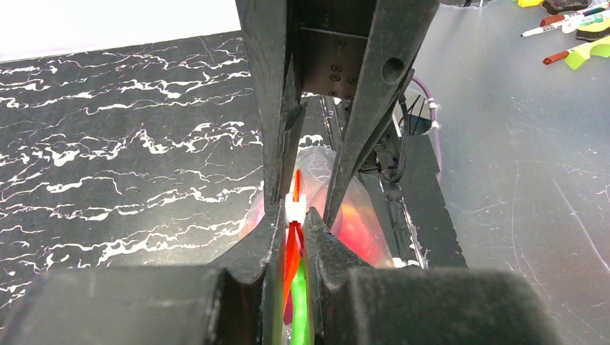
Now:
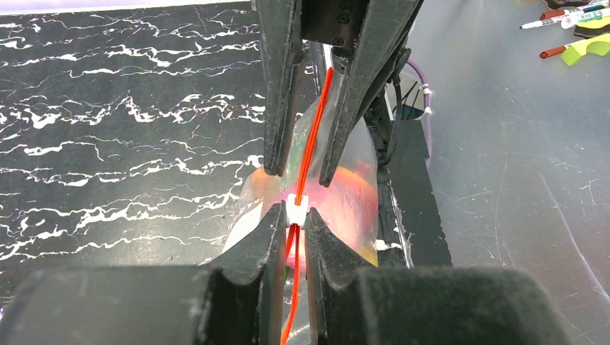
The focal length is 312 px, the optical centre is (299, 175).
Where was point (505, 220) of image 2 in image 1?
[521, 230]
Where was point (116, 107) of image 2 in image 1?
[131, 140]
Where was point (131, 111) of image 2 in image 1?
[145, 144]
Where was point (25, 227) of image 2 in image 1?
[51, 263]
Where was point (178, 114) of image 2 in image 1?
[190, 144]
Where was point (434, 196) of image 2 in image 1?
[447, 210]
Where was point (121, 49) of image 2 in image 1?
[133, 84]
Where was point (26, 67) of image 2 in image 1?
[46, 108]
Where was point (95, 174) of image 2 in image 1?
[114, 207]
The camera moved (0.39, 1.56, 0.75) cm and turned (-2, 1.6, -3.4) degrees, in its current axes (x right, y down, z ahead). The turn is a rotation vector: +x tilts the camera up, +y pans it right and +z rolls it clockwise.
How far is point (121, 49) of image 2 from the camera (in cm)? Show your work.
In image 1: (133, 84)
Lens distortion: small
Without the rotation = (133, 84) rotated by (2, -1.6, 3.4) degrees = (126, 60)
Disparity in y = 60 - 49 = 11 px
Pixels from centre = 60 - 175 = -115 px
Depth = (focal length * move down - pixels from centre * move ahead) / disparity = (312 * 1.56 - (-115) * 0.75) / 11 = (486.72 - (-86.25)) / 11 = 572.97 / 11 = 52.1 cm
